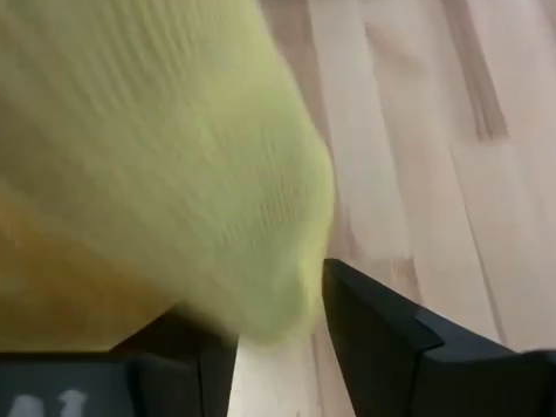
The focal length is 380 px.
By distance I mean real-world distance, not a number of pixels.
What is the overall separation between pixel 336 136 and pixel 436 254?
11.6cm

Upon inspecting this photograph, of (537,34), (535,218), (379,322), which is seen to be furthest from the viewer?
(537,34)

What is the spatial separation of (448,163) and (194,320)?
276 millimetres

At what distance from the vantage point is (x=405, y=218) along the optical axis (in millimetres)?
288

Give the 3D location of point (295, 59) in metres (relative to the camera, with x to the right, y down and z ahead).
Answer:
(0.015, -0.131, 0.335)

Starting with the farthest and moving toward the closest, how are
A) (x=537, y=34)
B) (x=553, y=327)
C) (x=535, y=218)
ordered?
(x=537, y=34), (x=535, y=218), (x=553, y=327)

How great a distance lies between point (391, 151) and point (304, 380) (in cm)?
18.1

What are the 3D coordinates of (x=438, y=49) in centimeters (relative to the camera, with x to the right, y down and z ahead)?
(13.2, -13.1, 32.5)

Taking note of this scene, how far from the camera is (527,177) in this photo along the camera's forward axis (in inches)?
11.40

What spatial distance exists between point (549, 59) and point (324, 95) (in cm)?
17.4

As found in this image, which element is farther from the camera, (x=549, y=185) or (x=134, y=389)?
(x=549, y=185)

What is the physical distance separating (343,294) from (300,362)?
0.196 m

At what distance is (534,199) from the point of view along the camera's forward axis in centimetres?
28.4

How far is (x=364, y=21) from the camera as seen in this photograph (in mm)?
340

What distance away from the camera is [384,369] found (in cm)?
7.0

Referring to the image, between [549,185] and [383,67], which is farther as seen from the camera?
[383,67]

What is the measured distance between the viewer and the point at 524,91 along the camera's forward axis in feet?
1.011

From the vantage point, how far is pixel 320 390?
25.8cm

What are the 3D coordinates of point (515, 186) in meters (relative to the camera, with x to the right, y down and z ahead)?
(0.171, -0.016, 0.288)

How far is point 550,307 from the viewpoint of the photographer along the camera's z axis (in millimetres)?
264

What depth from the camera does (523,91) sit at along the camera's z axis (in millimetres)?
308

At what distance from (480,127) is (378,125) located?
75 millimetres
